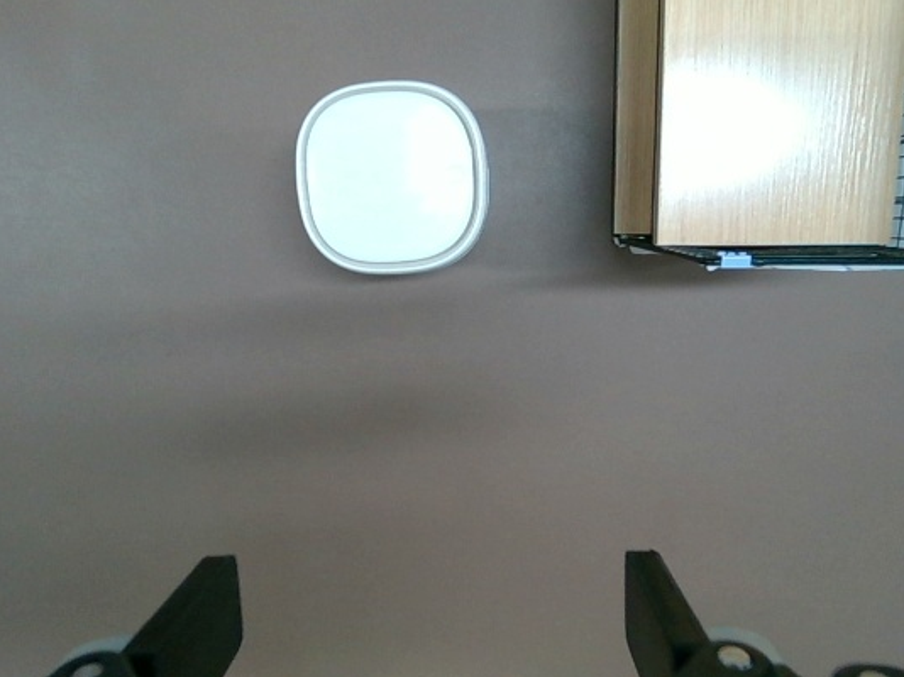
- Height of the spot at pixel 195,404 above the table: 0.0 cm
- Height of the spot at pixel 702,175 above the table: 16.2 cm
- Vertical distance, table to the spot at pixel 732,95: 16.2 cm
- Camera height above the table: 59.2 cm
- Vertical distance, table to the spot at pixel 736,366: 0.0 cm
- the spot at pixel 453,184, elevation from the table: 13.2 cm
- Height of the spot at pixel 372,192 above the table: 13.5 cm
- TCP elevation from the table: 44.9 cm
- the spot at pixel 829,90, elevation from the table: 16.0 cm
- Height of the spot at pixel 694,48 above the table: 16.2 cm
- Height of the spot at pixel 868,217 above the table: 16.1 cm
